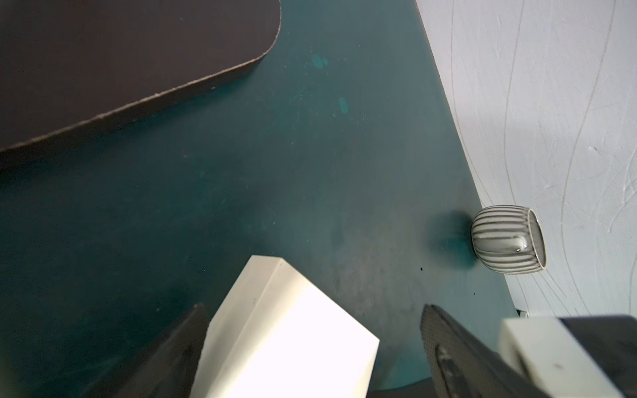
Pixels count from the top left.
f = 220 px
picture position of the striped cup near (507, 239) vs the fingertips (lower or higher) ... higher
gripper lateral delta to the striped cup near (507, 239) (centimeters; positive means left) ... -26.4
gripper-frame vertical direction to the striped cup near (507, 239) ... down
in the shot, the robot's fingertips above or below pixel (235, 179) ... below
